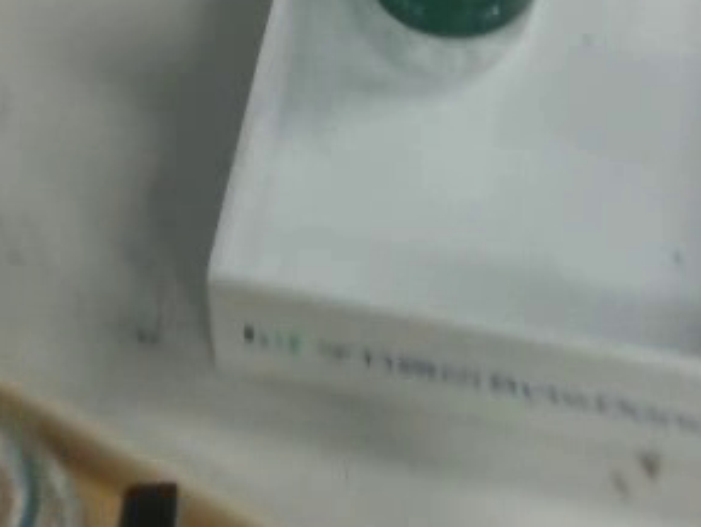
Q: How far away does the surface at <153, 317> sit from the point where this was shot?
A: 48.1 cm
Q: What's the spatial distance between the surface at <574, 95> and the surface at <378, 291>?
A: 10.3 cm
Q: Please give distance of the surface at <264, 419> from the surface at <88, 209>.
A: 9.7 cm
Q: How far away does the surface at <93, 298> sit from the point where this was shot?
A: 48.3 cm
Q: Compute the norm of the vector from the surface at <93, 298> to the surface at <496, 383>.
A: 13.9 cm
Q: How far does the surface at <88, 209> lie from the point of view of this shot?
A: 49.7 cm
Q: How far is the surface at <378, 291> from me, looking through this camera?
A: 49.2 cm
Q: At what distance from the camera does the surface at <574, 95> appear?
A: 52.5 cm
